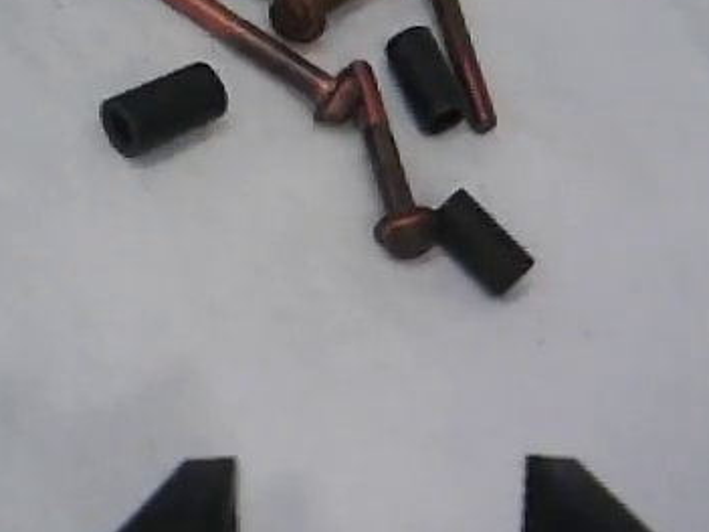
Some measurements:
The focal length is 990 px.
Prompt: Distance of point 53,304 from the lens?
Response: 27.2 centimetres

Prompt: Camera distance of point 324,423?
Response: 28.4 centimetres

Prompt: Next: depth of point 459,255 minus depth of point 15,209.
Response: 4.2 centimetres

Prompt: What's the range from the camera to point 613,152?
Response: 38.2 centimetres

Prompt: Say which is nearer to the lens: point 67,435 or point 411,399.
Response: point 67,435

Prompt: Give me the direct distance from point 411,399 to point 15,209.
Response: 12.6 centimetres

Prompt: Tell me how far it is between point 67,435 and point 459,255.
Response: 13.5 centimetres

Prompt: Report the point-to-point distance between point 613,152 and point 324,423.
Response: 17.0 centimetres

